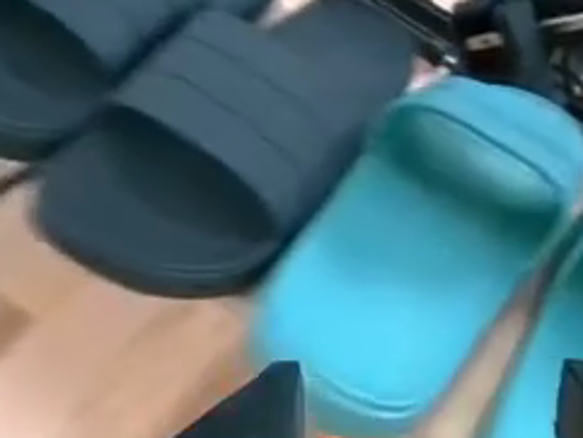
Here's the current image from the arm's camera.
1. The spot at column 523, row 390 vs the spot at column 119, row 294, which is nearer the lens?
The spot at column 523, row 390
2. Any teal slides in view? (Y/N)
Y
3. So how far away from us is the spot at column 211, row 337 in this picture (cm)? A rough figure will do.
50 centimeters
